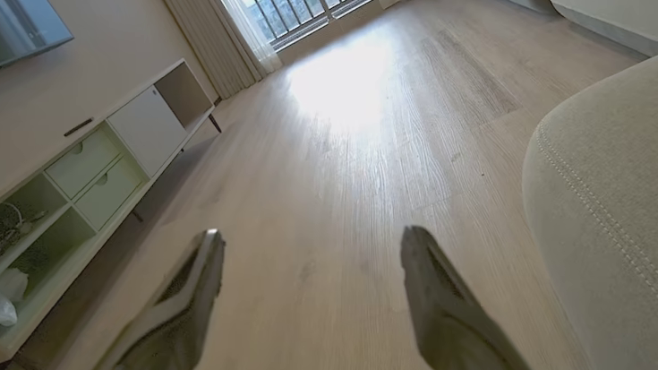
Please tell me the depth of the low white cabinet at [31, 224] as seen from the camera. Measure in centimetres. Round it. About 141 centimetres.
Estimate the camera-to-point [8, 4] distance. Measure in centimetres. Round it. Point [8, 4] sits about 186 centimetres away.
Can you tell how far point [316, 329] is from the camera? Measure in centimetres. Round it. It's 91 centimetres away.
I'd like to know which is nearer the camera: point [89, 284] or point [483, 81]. Going with point [483, 81].
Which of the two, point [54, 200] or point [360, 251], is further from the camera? Looks like point [54, 200].
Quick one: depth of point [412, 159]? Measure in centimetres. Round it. About 129 centimetres from the camera.
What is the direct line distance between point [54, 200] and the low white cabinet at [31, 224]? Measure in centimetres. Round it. Best guess: 10 centimetres.
